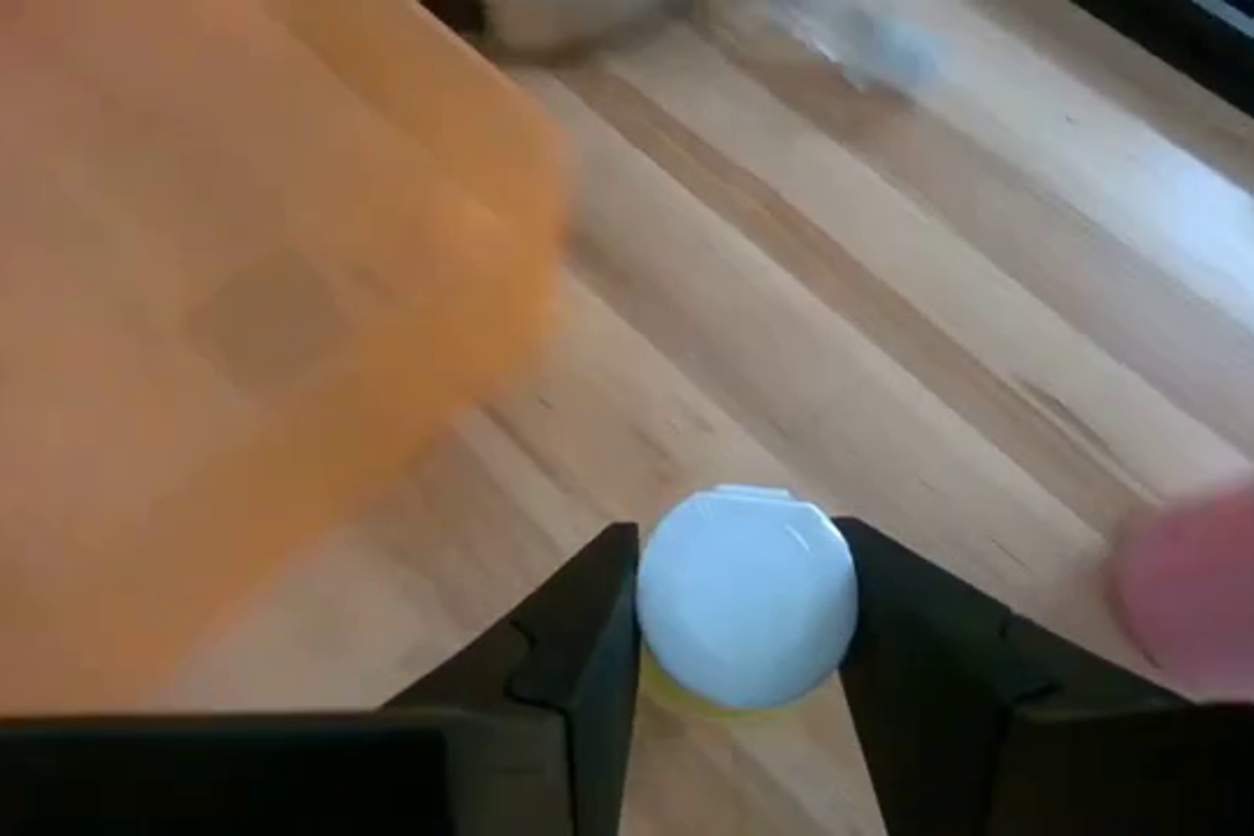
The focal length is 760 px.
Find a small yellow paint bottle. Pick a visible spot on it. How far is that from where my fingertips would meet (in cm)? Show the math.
Where the fingertips would meet: pixel (747, 548), depth ≈ 10.9 cm
Small yellow paint bottle: pixel (744, 595), depth ≈ 8.8 cm
Ahead = object depth − fingertip depth = 8.8 − 10.9 = -2.1 cm
Right of the fingertips ≈ -0.2 cm
Down from the fingertips ≈ 0.2 cm
Distance = √(ahead² + right² + down²) = √((-2.1)² + (-0.2)² + 0.2²) = 2.1 cm
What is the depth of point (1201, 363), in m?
0.208
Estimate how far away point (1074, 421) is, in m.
0.204
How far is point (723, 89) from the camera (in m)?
0.241
